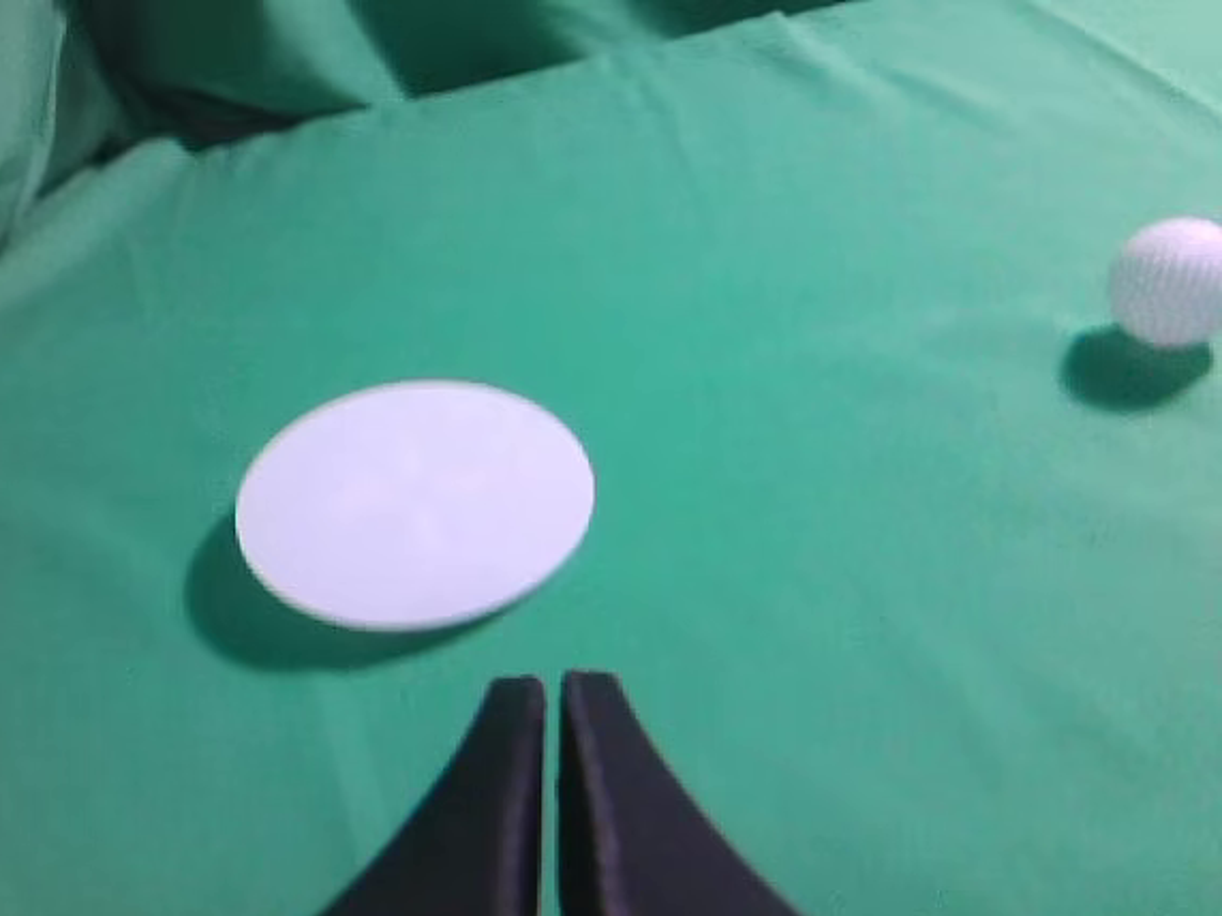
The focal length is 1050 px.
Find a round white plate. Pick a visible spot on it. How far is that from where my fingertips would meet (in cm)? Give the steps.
Where the fingertips would meet: at (557, 755), depth ≈ 12.0 cm
Round white plate: at (416, 504), depth ≈ 34.7 cm
Ahead = object depth - fingertip depth = 34.7 - 12.0 = 22.7 cm
Right of the fingertips ≈ -4.2 cm
Down from the fingertips ≈ -2.3 cm
Straight-line distance = √(ahead² + right² + down²) = √(22.7² + (-4.2)² + (-2.3)²) = 23.2 cm
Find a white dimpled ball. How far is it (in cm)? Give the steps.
Location: (1167, 272)
Edges: (1166, 221), (1166, 347)
Size in pixels = 347 - 221 = 126 px
Real size ≈ 4.0 cm
Distance from the camera = focal length × real size / size in pixels = 1050 × 4.0 / 126 = 33.3 cm
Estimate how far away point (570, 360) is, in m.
0.408
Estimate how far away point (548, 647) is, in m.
0.298
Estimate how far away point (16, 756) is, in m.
0.301
